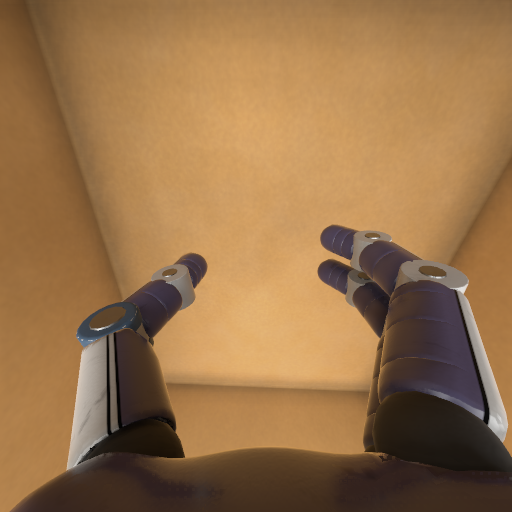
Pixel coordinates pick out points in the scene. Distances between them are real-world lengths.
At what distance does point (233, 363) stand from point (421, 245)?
0.329 meters

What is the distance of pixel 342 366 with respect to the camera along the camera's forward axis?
354 mm

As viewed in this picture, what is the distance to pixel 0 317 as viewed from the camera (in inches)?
5.76

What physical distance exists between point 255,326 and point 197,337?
9.6cm

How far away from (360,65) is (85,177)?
0.278 m

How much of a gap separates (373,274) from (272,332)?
10.15 inches

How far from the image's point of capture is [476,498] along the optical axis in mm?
23

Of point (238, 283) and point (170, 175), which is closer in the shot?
point (170, 175)

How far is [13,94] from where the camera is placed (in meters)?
0.147

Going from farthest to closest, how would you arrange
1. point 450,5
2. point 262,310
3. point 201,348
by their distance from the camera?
point 201,348 → point 262,310 → point 450,5

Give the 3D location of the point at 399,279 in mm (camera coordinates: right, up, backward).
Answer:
(50, -8, -71)

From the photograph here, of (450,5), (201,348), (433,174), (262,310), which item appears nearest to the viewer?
(450,5)

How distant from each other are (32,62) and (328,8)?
0.761 ft

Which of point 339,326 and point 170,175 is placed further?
point 339,326

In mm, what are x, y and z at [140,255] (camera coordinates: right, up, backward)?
(-145, 1, -255)

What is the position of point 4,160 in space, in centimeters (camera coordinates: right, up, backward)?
(-17.8, 6.8, -14.4)

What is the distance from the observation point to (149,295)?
0.089 m

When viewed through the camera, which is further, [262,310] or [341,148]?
[262,310]

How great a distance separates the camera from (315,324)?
0.307 meters

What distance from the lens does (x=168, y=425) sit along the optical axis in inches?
2.01

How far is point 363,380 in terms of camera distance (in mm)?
372

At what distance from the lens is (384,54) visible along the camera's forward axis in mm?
165

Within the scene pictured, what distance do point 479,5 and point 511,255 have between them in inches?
8.09
